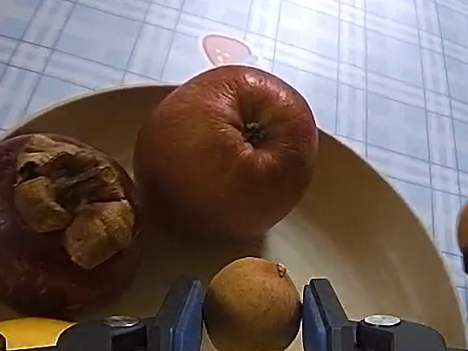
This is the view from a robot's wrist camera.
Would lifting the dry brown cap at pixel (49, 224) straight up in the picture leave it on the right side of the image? no
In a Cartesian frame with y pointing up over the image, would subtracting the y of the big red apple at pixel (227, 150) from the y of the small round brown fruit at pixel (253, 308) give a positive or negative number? negative
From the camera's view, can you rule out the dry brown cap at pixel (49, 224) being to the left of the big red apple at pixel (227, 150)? no
